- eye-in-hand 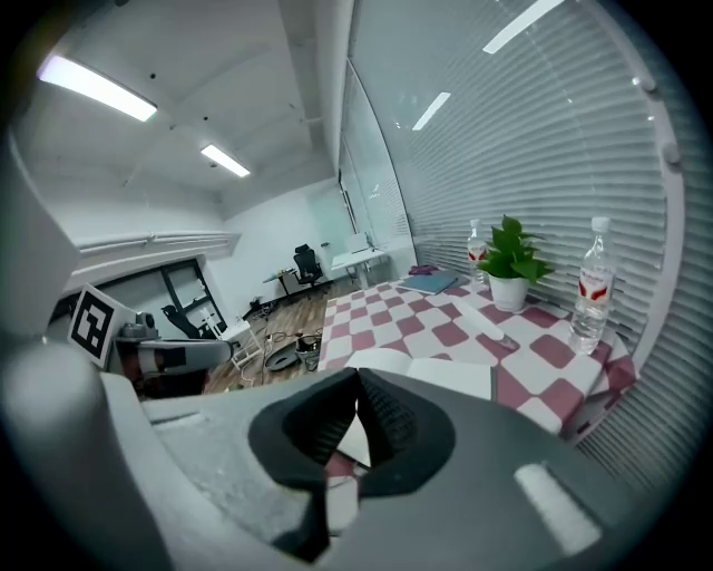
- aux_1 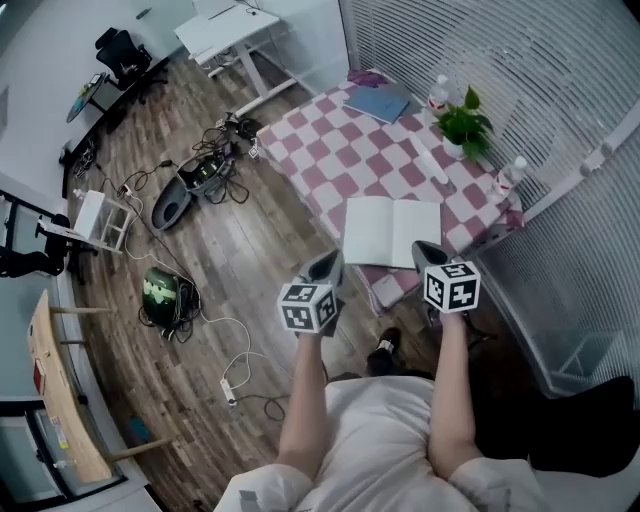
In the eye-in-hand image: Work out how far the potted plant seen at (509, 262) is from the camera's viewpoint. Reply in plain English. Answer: Looks like 296 millimetres.
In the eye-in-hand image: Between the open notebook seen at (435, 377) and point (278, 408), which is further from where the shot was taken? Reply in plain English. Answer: I think the open notebook seen at (435, 377).
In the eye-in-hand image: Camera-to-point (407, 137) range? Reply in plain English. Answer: The depth is 646 millimetres.
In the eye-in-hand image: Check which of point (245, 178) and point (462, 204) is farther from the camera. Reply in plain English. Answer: It would be point (245, 178).
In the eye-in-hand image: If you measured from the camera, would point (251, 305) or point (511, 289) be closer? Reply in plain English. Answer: Point (511, 289) is nearer the lens.
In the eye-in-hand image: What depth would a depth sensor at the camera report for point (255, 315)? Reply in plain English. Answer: Close to 3593 millimetres.
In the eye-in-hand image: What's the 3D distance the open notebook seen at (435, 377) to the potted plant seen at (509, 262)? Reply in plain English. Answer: Close to 292 millimetres.
